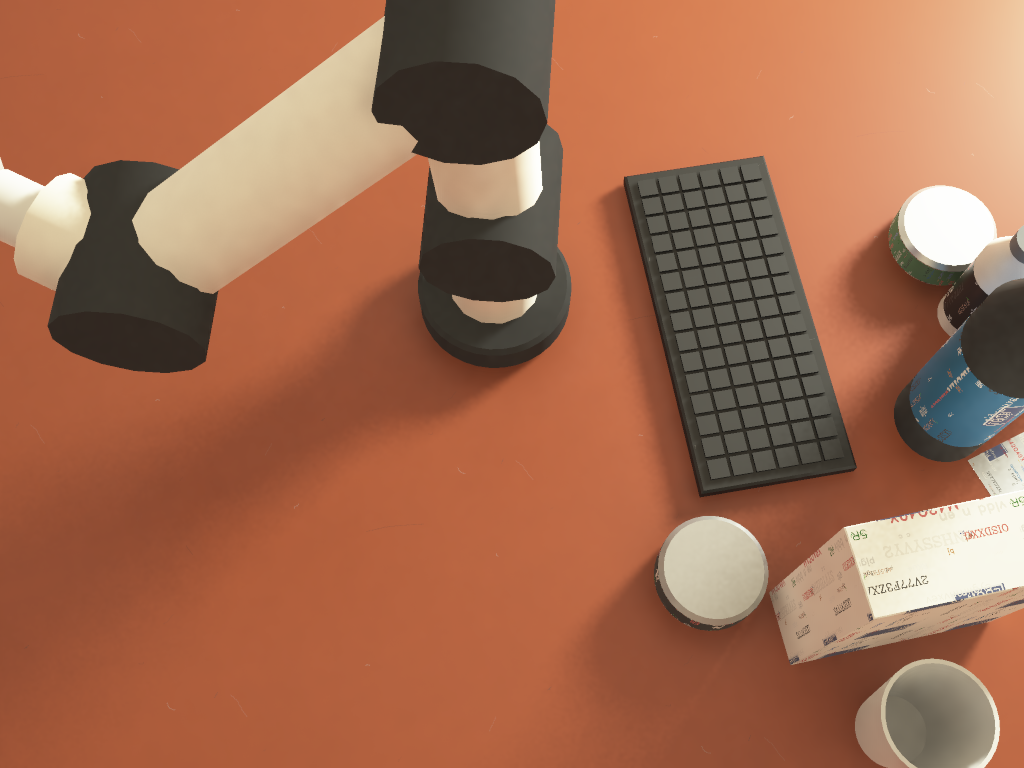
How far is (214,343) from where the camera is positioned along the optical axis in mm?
960

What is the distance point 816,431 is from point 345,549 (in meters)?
0.396

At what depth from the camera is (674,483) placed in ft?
3.003

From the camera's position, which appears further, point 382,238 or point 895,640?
point 382,238

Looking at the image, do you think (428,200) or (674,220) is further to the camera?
(674,220)

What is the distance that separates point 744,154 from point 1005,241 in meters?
0.255

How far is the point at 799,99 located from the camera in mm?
1052

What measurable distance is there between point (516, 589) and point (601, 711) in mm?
113

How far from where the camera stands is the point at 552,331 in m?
0.931

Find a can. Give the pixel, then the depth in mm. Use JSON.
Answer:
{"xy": [940, 234], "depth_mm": 960}

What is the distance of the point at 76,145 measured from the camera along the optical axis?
1.033m

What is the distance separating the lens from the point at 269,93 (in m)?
1.054

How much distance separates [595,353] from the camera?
0.957 metres

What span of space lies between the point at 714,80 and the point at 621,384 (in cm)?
32.6

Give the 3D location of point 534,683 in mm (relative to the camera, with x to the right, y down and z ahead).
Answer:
(17, 230, 857)

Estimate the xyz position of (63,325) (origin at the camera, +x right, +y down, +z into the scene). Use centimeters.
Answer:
(-28.2, -3.7, 70.2)

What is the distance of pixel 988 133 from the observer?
1038mm

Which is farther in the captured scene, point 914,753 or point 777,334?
point 777,334
